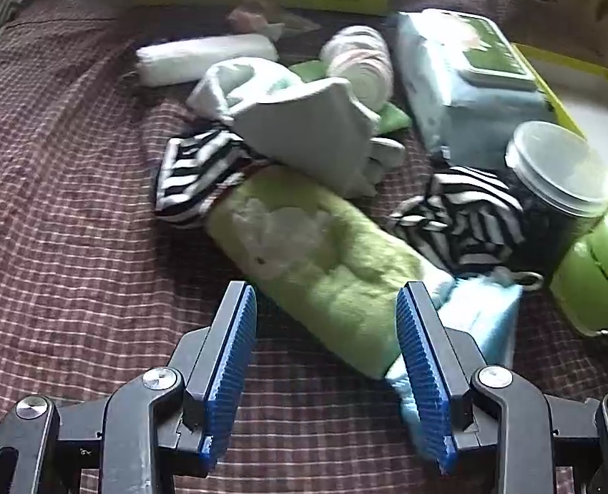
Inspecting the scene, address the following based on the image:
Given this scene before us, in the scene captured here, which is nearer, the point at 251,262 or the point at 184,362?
the point at 184,362

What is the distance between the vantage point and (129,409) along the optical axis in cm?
7.4

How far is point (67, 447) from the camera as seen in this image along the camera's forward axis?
0.226ft

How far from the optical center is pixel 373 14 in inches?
16.37

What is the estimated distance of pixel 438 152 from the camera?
266 millimetres

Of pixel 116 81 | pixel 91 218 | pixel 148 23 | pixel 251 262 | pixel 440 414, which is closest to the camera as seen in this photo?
pixel 440 414

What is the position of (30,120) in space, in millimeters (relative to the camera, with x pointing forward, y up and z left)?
(252, 80, 191)

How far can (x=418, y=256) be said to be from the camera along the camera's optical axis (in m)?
0.195

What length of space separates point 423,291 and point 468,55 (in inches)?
8.35

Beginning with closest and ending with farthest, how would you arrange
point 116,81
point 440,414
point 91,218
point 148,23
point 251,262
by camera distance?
1. point 440,414
2. point 251,262
3. point 91,218
4. point 116,81
5. point 148,23

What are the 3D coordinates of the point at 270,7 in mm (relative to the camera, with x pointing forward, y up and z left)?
(338, 205, 31)

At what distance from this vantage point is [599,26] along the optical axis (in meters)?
0.581

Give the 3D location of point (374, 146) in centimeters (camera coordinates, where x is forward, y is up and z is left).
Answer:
(22.8, 5.3, -3.8)

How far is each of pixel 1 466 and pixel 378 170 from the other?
0.217 meters

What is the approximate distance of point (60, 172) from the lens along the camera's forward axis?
233 mm

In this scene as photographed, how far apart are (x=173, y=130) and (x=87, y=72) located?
0.298ft

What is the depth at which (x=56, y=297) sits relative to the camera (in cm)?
18.9

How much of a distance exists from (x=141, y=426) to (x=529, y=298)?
0.710ft

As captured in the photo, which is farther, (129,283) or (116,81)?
(116,81)

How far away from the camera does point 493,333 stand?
16.4cm

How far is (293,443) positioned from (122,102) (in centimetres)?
24.6

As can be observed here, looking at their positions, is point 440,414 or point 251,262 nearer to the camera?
point 440,414

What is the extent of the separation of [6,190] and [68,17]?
24.4cm
